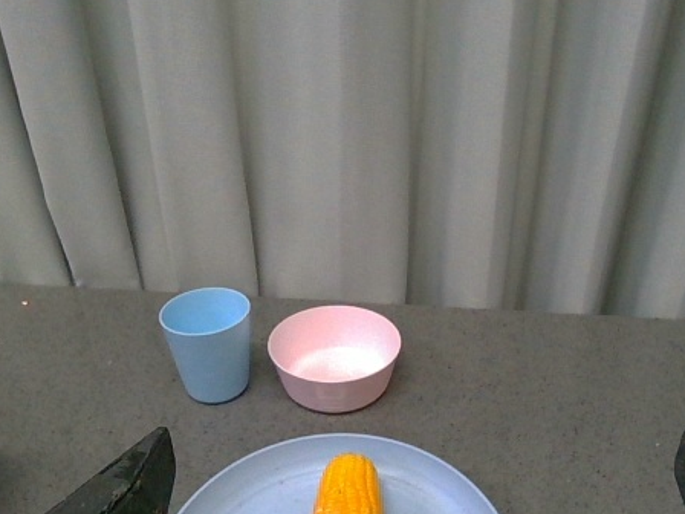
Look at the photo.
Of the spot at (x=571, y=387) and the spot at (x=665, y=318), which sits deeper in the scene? spot at (x=665, y=318)
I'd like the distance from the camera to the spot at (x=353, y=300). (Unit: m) 0.705
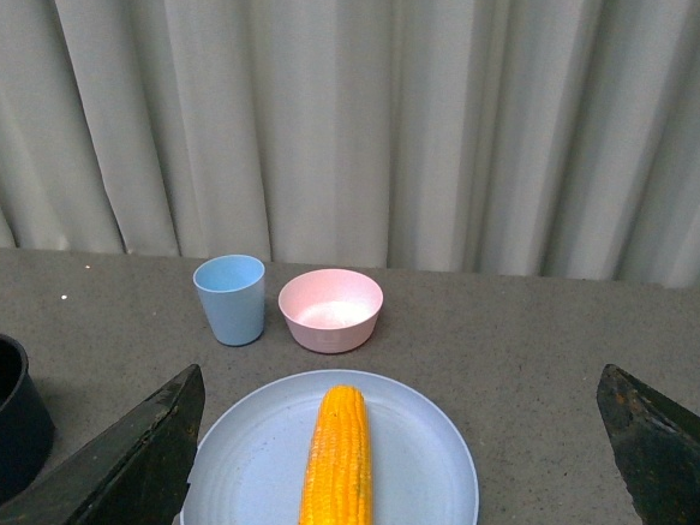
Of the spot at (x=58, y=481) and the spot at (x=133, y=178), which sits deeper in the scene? spot at (x=133, y=178)
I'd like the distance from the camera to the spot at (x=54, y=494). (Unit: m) 0.064
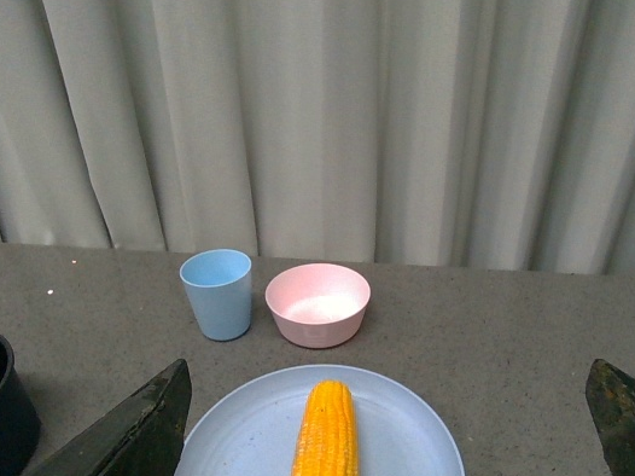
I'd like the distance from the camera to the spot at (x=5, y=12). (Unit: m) 0.585
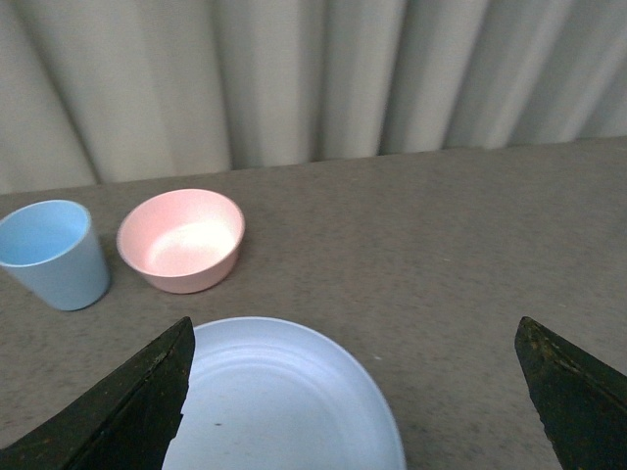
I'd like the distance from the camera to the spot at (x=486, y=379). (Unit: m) 0.337
